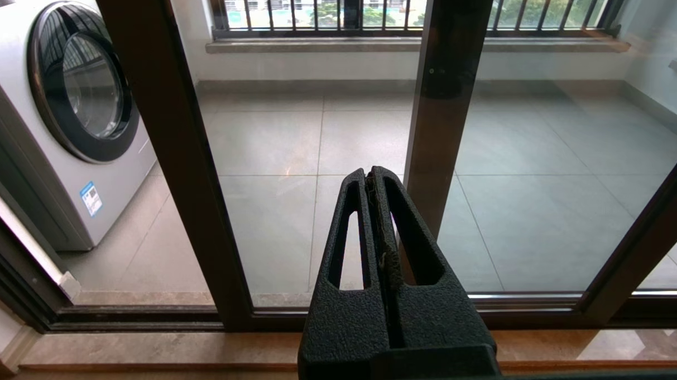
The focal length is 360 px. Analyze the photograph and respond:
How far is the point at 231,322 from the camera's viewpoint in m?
0.92

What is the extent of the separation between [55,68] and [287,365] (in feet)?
3.23

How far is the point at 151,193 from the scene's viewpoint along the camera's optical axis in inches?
55.70

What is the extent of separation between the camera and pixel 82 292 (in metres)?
1.01

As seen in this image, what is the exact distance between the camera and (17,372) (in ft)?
2.86

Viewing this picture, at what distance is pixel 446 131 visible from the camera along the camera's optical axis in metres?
0.55

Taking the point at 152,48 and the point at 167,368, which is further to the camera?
the point at 167,368

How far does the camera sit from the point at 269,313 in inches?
36.25

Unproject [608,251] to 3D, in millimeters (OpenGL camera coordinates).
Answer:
(567, -129, -739)

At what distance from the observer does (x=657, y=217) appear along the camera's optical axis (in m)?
0.64

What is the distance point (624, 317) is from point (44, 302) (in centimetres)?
148.2

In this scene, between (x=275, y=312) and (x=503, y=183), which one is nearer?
(x=503, y=183)

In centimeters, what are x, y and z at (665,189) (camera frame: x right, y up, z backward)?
(57.3, 0.1, -61.4)

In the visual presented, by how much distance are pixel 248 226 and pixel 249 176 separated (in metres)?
0.14

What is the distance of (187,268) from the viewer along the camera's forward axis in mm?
1151

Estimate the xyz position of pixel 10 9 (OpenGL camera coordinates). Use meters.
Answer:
(-0.763, 0.420, -0.821)

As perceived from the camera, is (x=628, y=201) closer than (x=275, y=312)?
Yes

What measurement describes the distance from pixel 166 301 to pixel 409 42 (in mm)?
939

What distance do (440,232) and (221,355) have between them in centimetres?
62.9

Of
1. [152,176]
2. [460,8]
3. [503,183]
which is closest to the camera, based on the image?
[460,8]

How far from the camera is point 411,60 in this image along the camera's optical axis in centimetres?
50.7

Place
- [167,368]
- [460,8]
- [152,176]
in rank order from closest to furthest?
[460,8], [167,368], [152,176]

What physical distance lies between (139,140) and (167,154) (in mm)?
868
